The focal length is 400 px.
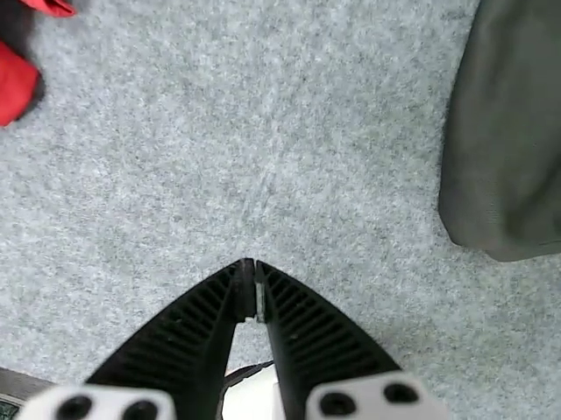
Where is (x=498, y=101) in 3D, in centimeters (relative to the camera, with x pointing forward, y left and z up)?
(19.6, -11.2, 5.1)

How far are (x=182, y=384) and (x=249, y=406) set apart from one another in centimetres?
22.1

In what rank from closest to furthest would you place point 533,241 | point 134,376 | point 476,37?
1. point 134,376
2. point 476,37
3. point 533,241

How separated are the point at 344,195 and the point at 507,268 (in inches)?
4.26

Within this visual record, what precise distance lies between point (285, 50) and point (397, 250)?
127 mm

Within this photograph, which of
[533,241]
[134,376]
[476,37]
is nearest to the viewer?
[134,376]

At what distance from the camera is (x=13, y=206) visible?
0.22 metres

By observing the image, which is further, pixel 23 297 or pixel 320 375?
pixel 23 297

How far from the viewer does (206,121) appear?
20.3 centimetres

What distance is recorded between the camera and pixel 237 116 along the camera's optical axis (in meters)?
0.20

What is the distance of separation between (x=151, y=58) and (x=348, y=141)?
106 mm

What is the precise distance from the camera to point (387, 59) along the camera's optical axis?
0.19 metres

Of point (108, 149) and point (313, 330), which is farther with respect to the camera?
point (108, 149)

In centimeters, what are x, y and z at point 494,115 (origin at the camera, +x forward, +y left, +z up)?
(19.9, -11.1, 4.5)

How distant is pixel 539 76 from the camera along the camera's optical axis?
19.0cm

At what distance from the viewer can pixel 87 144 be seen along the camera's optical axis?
20.9 centimetres

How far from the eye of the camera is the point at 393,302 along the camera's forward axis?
245mm

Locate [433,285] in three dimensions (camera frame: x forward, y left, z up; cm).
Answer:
(24.0, -9.8, -4.8)

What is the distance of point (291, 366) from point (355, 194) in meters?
0.14

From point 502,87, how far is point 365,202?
3.39 inches

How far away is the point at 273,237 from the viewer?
0.751ft

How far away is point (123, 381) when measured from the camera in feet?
0.26

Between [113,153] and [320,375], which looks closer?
[320,375]
